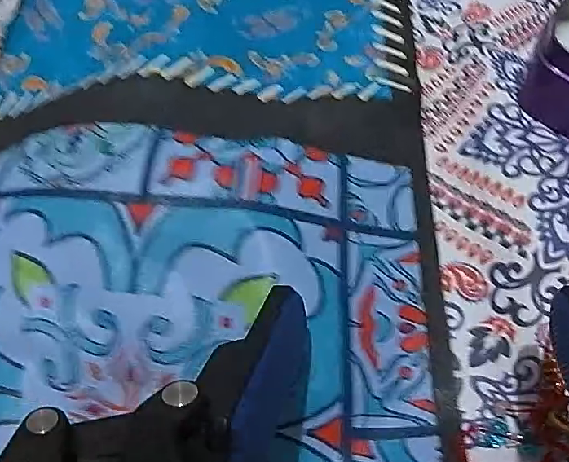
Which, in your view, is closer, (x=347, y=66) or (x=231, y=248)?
(x=231, y=248)

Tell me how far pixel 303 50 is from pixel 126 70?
0.262 feet

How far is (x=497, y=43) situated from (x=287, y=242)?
0.139 meters

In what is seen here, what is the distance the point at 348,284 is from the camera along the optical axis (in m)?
0.155

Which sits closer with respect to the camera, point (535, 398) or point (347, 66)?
point (535, 398)

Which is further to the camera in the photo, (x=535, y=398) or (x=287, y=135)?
(x=287, y=135)

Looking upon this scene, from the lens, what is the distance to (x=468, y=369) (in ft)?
0.468

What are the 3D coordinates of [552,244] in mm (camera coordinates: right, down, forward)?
(89, 6, 151)

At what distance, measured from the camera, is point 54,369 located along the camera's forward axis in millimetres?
142

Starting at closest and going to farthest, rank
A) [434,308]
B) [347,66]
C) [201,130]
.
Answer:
[434,308] → [201,130] → [347,66]

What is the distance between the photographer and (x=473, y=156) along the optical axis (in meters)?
0.179

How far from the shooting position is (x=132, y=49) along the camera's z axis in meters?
0.207

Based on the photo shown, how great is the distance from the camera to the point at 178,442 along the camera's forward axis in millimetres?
75

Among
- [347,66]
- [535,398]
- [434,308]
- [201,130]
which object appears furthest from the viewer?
[347,66]

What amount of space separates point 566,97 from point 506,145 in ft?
0.100

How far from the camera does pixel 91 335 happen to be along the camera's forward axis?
0.146 meters

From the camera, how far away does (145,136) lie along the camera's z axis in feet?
0.559

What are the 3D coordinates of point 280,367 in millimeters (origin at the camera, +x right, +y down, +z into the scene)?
(-2, 29, 103)

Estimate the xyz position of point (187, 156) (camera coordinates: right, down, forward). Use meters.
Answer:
(-0.033, -0.024, 0.166)

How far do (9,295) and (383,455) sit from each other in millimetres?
125

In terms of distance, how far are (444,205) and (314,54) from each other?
9.2cm

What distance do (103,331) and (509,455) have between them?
124 millimetres

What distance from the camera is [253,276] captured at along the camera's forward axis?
0.151 m
